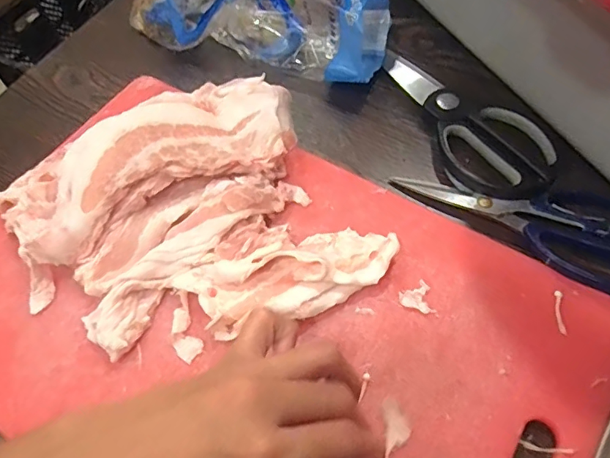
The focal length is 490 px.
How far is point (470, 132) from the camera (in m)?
0.39
